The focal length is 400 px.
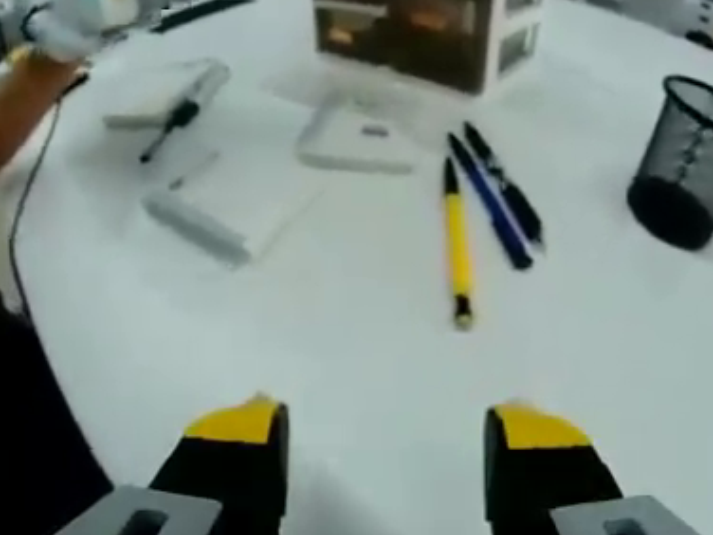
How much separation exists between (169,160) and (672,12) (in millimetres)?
1544

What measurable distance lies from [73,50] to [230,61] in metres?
0.31

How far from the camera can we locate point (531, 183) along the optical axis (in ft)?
0.88

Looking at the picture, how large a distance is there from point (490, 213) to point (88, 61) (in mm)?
821

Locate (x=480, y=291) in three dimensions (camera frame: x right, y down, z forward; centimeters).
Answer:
(6.7, 1.4, 21.1)

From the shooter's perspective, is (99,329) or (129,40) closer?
(99,329)

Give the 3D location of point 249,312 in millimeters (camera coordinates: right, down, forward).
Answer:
(-58, 25, 211)

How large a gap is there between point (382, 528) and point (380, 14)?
41.7cm

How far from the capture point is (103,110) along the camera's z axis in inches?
14.77

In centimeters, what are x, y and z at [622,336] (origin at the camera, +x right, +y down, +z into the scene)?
(14.2, 4.2, 18.1)

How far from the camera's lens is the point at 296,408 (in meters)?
0.17

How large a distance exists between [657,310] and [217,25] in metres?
0.78

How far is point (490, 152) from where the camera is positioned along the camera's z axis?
28.0 centimetres

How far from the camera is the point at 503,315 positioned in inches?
7.85

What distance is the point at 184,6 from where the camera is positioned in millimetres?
814

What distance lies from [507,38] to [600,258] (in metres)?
0.24

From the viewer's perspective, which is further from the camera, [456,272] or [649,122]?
[649,122]

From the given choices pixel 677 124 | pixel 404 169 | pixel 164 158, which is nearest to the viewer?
pixel 677 124

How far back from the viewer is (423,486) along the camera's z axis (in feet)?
0.49

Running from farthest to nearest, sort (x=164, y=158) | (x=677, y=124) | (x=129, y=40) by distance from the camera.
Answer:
(x=129, y=40)
(x=164, y=158)
(x=677, y=124)

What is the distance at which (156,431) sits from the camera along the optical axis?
0.547 feet

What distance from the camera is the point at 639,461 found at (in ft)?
0.45

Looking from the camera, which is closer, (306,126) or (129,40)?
(306,126)
